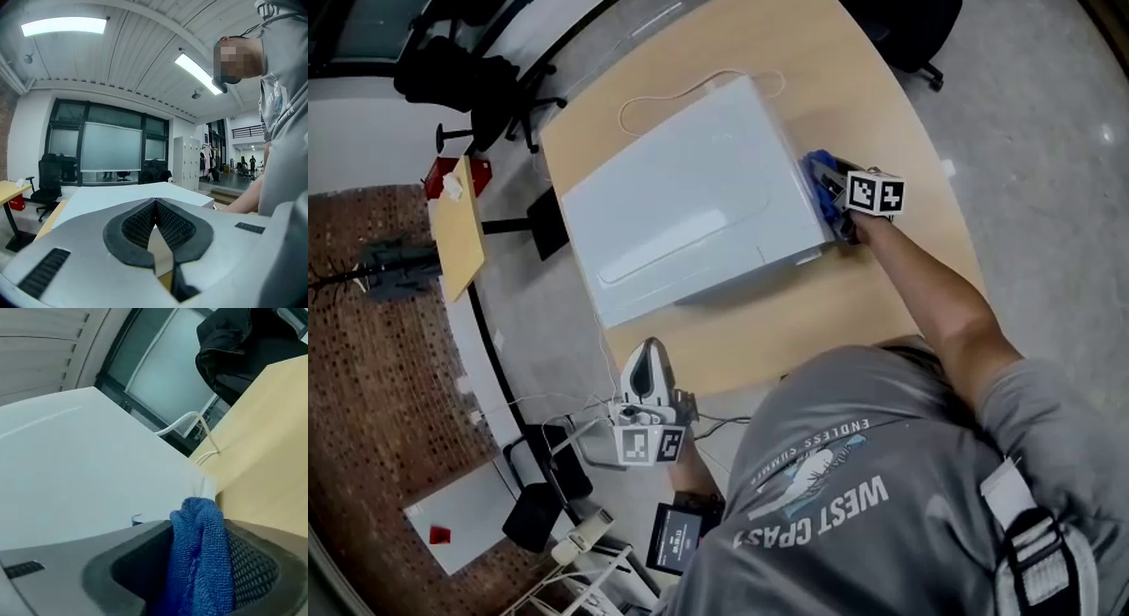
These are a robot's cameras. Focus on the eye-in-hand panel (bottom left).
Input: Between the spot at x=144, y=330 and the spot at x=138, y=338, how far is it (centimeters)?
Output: 16.7 cm.
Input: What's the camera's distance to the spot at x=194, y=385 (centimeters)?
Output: 225.6 cm.
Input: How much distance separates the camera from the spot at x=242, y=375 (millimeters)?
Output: 561 mm.
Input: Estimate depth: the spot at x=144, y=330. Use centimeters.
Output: 219.4 cm.
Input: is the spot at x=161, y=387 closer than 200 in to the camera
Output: Yep.
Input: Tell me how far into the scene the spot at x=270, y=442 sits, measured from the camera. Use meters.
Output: 0.178 m.
